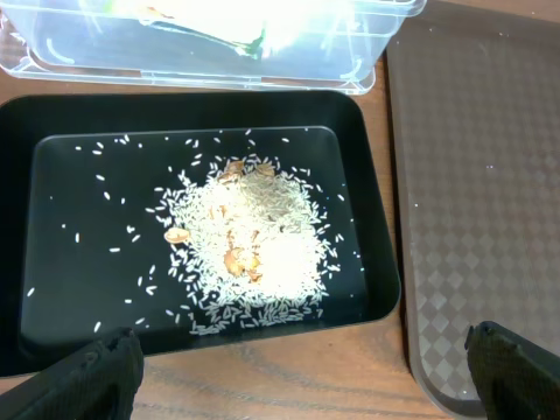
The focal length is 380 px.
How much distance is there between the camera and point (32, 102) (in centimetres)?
27.7

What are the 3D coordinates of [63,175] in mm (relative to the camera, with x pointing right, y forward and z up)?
(-166, 299, 26)

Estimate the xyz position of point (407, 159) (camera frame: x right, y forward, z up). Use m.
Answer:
(0.118, 0.345, 0.047)

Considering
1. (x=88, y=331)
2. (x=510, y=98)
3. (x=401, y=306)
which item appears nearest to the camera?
(x=88, y=331)

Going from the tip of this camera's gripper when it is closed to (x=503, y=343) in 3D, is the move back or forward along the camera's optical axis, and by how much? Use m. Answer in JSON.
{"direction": "back", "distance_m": 0.017}

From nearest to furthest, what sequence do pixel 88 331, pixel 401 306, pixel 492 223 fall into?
pixel 88 331 < pixel 401 306 < pixel 492 223

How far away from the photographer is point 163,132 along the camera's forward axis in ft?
1.056

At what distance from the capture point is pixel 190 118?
12.45 inches

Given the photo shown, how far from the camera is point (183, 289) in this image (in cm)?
28.2

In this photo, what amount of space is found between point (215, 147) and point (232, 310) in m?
0.135

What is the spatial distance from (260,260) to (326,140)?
125mm

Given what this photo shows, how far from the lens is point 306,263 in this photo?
0.299 meters

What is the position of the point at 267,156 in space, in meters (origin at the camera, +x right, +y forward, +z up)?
(-0.010, 0.327, 0.045)

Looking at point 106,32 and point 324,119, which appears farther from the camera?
point 324,119

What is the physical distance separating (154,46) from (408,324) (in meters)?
0.297

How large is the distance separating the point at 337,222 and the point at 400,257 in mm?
60

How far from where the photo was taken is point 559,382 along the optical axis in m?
0.061

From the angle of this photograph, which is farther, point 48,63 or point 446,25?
point 446,25

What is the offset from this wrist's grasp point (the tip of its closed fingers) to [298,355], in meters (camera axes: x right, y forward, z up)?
(0.009, 0.184, -0.073)

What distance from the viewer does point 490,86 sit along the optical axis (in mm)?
388

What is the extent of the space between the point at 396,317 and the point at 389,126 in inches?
6.97

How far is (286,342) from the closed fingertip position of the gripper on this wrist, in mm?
197

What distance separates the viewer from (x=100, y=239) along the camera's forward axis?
0.940 ft

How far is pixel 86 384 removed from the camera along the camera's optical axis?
74mm

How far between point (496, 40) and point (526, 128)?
115 mm

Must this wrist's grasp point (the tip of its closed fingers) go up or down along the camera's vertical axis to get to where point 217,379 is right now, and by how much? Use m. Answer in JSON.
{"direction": "down", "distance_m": 0.085}

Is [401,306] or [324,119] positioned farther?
[324,119]
